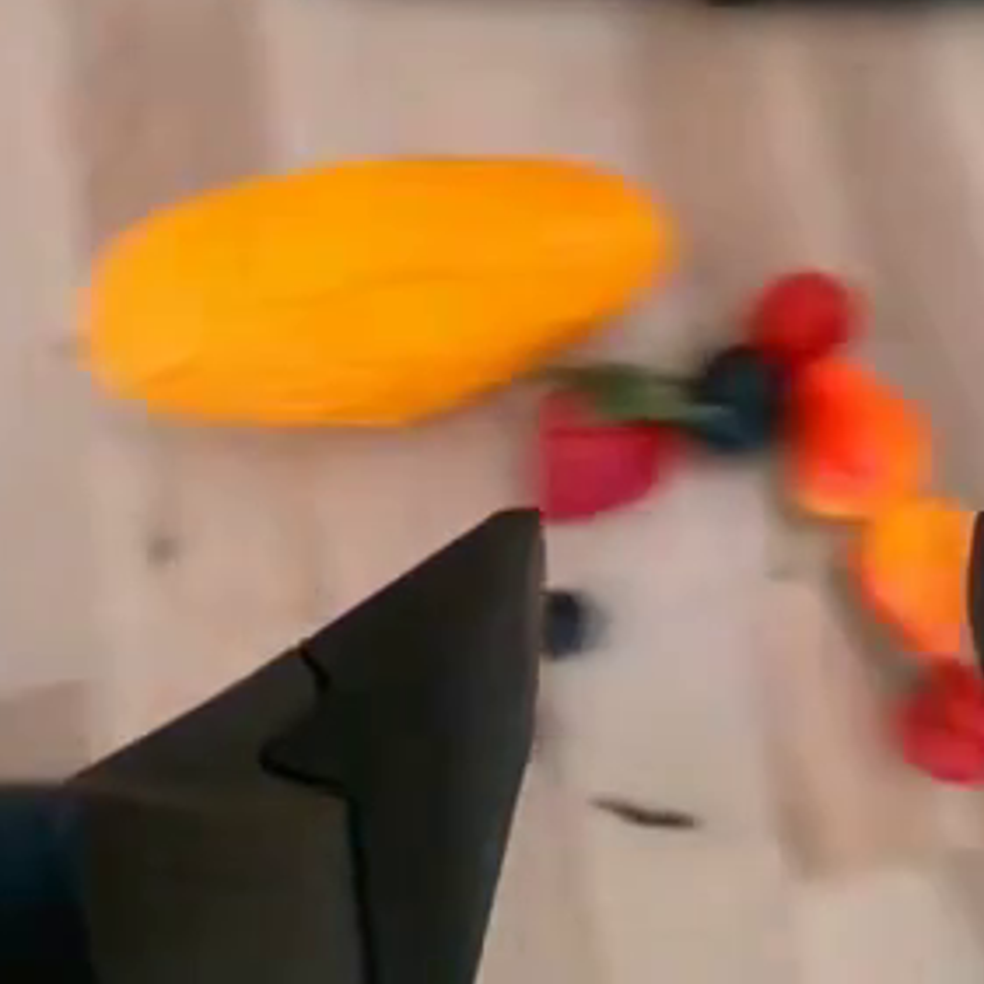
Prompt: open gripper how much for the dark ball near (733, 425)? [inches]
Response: 0.8 in

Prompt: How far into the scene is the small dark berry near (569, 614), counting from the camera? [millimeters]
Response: 247 mm

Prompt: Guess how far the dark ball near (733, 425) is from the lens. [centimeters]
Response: 25.3 cm

